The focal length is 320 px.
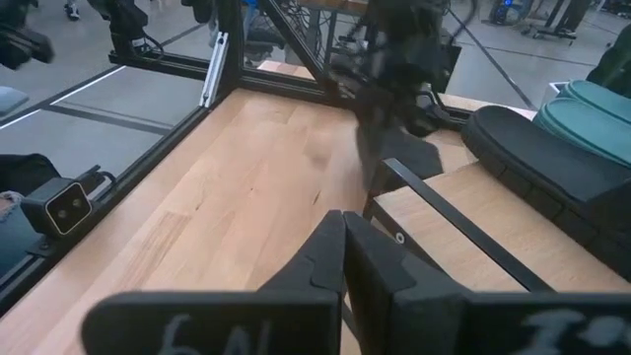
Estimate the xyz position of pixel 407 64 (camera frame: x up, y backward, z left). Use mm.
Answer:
(132, -377, -110)

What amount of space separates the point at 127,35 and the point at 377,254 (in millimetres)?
787

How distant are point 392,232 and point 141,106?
2.503 metres

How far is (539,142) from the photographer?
0.863ft

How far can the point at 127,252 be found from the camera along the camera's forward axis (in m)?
0.338

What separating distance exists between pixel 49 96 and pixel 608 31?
7.309 m

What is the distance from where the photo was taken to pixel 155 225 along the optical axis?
0.372 m

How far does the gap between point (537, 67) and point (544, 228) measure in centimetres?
450.1

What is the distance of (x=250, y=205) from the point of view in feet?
1.357

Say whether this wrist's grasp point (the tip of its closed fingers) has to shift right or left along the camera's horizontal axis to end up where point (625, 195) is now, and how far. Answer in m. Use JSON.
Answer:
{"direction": "right", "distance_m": 0.173}

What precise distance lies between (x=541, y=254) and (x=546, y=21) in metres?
6.001

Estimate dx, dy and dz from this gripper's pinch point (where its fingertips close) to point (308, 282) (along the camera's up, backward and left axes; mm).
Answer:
(-2, 49, 12)

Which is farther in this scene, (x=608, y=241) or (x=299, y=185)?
(x=299, y=185)

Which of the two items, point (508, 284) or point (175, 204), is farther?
point (175, 204)

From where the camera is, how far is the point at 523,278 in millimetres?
184

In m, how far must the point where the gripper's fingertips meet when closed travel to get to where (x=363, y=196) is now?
0.351

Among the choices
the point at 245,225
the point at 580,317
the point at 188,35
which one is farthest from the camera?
the point at 188,35

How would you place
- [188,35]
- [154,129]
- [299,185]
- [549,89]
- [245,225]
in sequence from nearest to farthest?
[245,225] → [299,185] → [549,89] → [154,129] → [188,35]

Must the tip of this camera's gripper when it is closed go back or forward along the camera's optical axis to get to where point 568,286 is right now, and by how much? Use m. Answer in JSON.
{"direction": "forward", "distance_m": 0.075}

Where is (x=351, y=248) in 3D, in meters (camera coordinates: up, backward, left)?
(-0.020, -0.086, -0.010)

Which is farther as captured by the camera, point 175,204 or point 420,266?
point 175,204

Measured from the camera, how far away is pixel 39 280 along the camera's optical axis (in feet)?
0.998

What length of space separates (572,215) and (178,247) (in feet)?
1.164

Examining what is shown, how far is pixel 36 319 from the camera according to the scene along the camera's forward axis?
0.905ft

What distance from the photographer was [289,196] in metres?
0.436

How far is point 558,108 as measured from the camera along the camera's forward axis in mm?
314

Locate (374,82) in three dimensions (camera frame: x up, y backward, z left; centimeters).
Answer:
(11.5, -39.3, -7.3)
